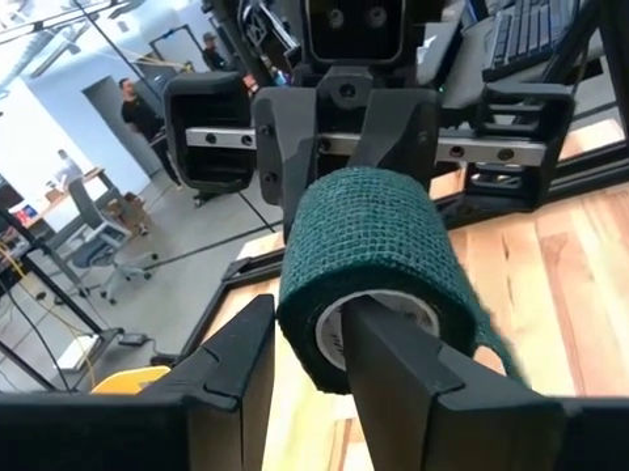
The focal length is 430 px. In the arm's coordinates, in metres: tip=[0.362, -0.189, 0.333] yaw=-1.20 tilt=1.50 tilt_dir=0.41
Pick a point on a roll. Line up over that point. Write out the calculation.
Roll: at (367, 262)
Spot straight below the gripper: (312, 313)
Gap right in the image ≈ 0.019 m
Gap up in the image ≈ -0.004 m
Image right, in the arm's axes = (cos(yaw), sin(yaw)) = (cos(-1.20), sin(-1.20)) = (0.362, -0.932)
Image up, in the arm's axes = (-sin(yaw), cos(yaw)) = (0.932, 0.362)
Move = gap right * image right + gap up * image up = 0.019 * (0.362, -0.932) + (-0.004) * (0.932, 0.362) = (0.003, -0.019) m
Goal = tip + move = (0.362, -0.189) + (0.003, -0.019) = (0.365, -0.208) m
Distance to move = sqrt(0.003^2 + (-0.019)^2) = 0.019 m
Lined up before the move (within 0.02 m)? 0.019 < 0.02, so yes
